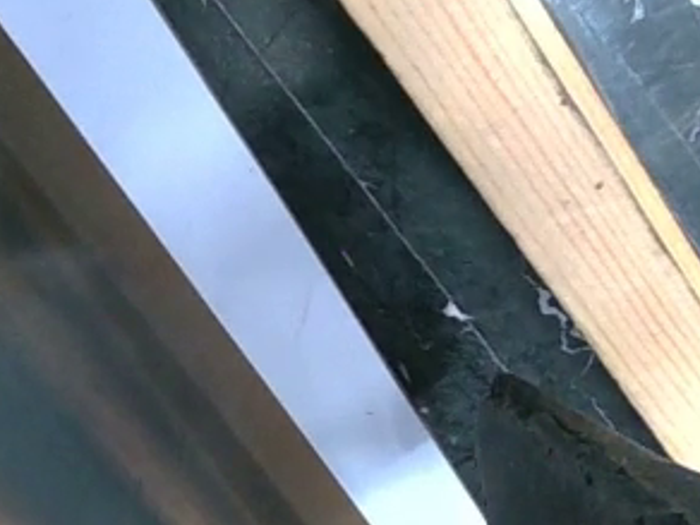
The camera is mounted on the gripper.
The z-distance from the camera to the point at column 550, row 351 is 7 inches.
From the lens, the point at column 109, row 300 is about 6 inches away.
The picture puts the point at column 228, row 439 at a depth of 6 inches.
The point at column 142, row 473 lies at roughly 6 inches from the camera.
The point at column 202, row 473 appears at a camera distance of 6 inches.
